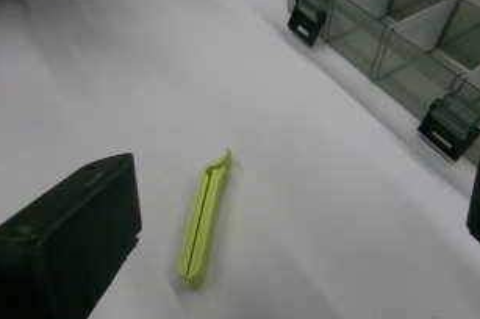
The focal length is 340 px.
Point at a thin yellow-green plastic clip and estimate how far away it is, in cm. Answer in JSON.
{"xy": [197, 240], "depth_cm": 14.6}
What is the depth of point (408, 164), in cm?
18.5
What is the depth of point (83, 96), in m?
0.211
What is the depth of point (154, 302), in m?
0.142
